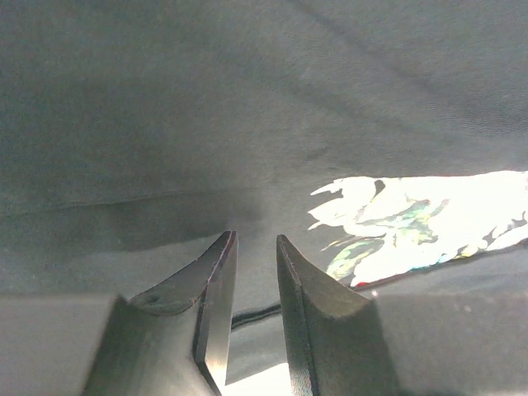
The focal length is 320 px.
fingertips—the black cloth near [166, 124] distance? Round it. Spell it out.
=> six centimetres
